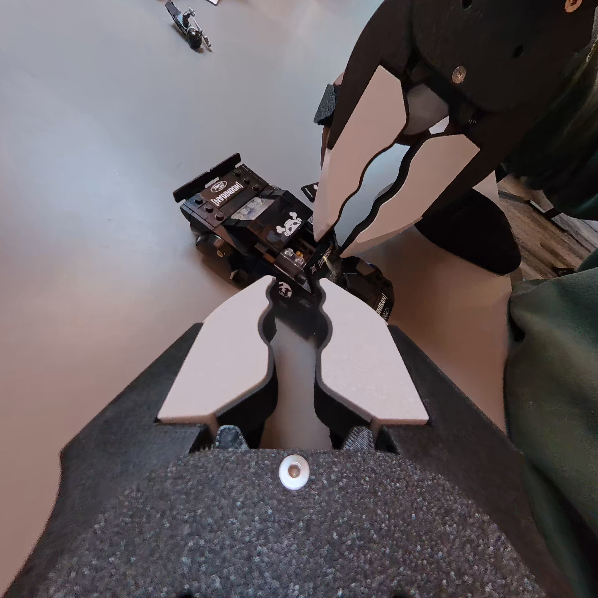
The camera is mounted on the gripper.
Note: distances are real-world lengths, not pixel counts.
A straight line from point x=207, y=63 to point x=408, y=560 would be 37.6 cm long.
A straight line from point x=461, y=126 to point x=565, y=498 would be 25.5 cm long.
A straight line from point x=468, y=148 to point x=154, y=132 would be 21.8 cm long.
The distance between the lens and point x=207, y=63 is 25.9 cm.
